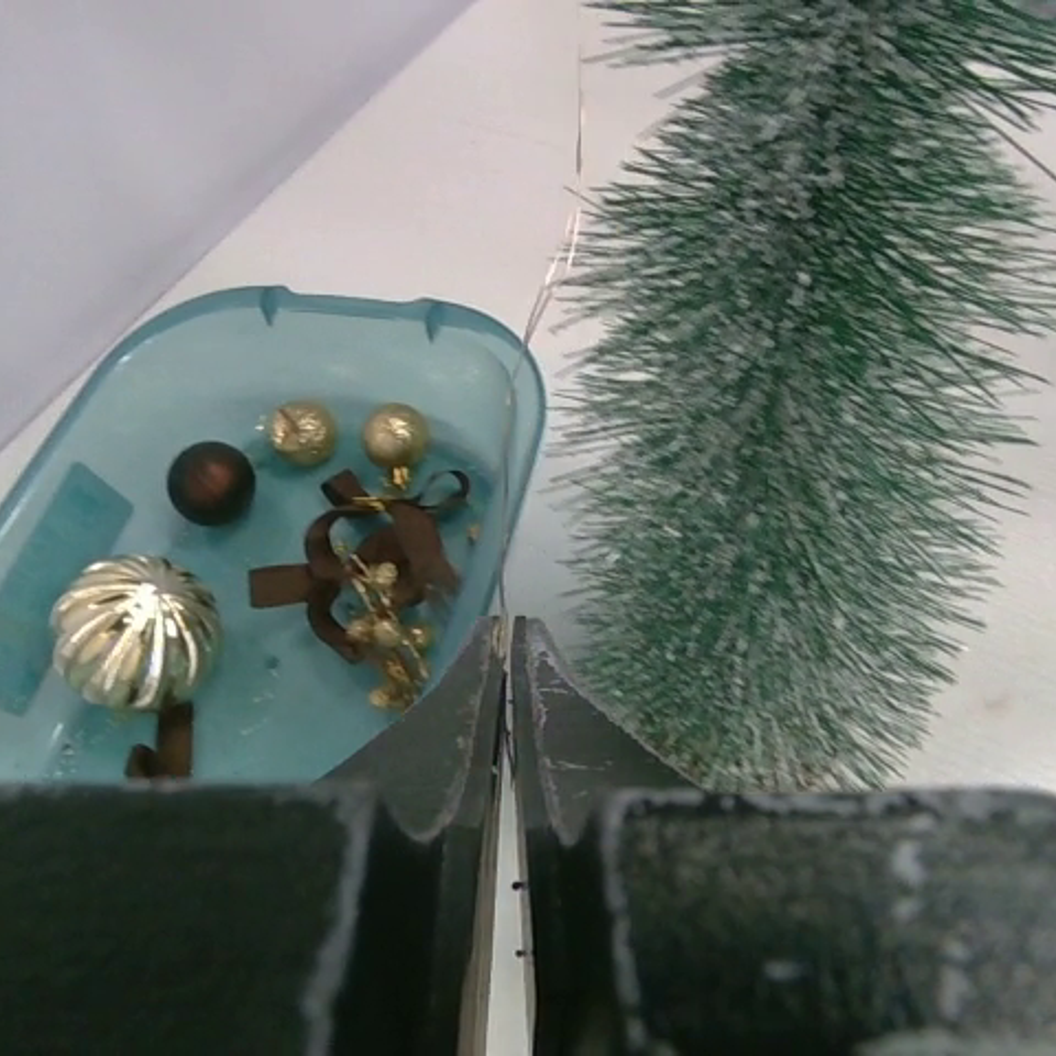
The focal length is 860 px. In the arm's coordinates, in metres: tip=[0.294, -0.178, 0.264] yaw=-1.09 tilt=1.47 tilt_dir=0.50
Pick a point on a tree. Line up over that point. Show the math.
Tree: pixel (815, 262)
Going straight down, the gripper lands at: (616, 911)
Error right in the picture: about 0.067 m
Error up in the picture: about 0.080 m
Picture right, in the arm's axes = (cos(yaw), sin(yaw)) = (cos(-1.09), sin(-1.09)) = (0.462, -0.887)
Picture up, in the arm's axes = (-sin(yaw), cos(yaw)) = (0.887, 0.462)
Move = error right * picture right + error up * picture up = 0.067 * (0.462, -0.887) + 0.080 * (0.887, 0.462) = (0.102, -0.022) m
Goal = tip + move = (0.294, -0.178) + (0.102, -0.022) = (0.396, -0.200) m
Length of the move = sqrt(0.102^2 + (-0.022)^2) = 0.104 m
Lined up already (within 0.02 m)? 0.104 >= 0.02, so no
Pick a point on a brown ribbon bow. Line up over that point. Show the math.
Brown ribbon bow: pixel (405, 544)
Going straight down, the gripper lands at: (616, 911)
Error right in the picture: about -0.095 m
Error up in the picture: about 0.172 m
Picture right, in the arm's axes = (cos(yaw), sin(yaw)) = (cos(-1.09), sin(-1.09)) = (0.462, -0.887)
Picture up, in the arm's axes = (-sin(yaw), cos(yaw)) = (0.887, 0.462)
Move = error right * picture right + error up * picture up = -0.095 * (0.462, -0.887) + 0.172 * (0.887, 0.462) = (0.109, 0.164) m
Goal = tip + move = (0.294, -0.178) + (0.109, 0.164) = (0.403, -0.014) m
Length of the move = sqrt(0.109^2 + 0.164^2) = 0.197 m
Lined up already (within 0.02 m)? 0.197 >= 0.02, so no
